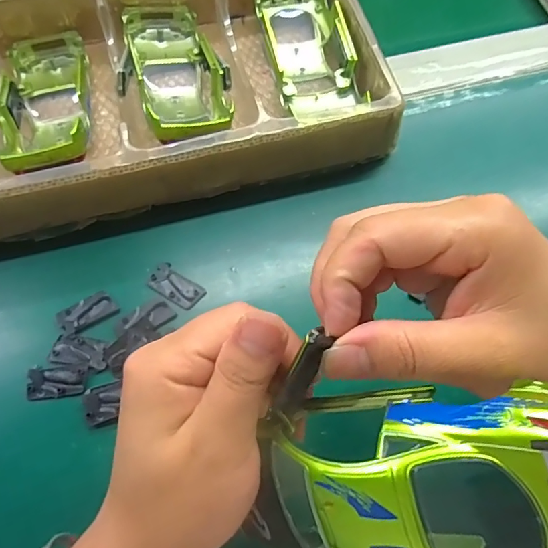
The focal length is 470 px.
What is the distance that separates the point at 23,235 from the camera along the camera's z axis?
280 mm

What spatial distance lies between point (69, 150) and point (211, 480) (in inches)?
7.85

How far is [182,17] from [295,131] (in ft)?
0.49

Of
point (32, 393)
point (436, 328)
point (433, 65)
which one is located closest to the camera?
point (436, 328)

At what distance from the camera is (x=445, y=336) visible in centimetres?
14.3

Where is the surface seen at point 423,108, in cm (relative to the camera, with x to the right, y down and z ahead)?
(10.7, -11.9, 33.7)

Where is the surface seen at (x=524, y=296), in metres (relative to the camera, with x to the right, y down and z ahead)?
(0.073, 0.006, 0.141)

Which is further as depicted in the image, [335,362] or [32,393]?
[32,393]

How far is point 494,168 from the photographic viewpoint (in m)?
0.32

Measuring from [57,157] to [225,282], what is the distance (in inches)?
4.75

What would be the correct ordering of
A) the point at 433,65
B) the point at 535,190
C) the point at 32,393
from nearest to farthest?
the point at 32,393, the point at 535,190, the point at 433,65

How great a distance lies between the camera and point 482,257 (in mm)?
142

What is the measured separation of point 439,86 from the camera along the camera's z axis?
0.35 m

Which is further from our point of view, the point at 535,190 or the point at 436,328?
the point at 535,190

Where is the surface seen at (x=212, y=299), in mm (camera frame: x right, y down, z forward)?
(-38, 15, 284)

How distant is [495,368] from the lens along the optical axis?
14.0 cm

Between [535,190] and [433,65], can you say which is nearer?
[535,190]

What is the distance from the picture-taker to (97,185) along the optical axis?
0.858ft

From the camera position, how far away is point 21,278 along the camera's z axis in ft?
0.97

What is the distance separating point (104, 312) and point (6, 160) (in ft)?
0.33

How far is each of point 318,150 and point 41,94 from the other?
203mm

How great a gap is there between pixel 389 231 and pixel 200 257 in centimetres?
17.2

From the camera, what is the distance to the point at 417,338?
0.474ft
